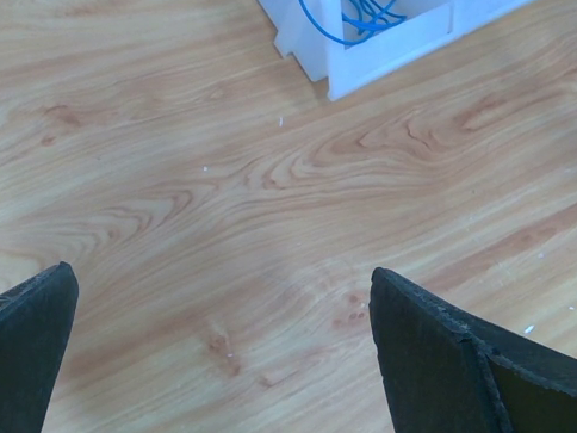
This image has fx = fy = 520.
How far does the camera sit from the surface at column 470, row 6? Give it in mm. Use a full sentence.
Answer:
From the lens, the surface at column 470, row 6 is about 372 millimetres away.
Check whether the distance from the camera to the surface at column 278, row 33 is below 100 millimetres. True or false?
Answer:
false
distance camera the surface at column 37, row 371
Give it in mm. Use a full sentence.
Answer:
The distance from the camera to the surface at column 37, row 371 is 112 millimetres.
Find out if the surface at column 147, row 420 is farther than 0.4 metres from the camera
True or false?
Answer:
false
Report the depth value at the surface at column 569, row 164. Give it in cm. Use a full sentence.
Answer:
The surface at column 569, row 164 lies at roughly 41.6 centimetres from the camera.
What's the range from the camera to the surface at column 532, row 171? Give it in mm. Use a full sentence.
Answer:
In camera coordinates, the surface at column 532, row 171 has a depth of 405 millimetres.
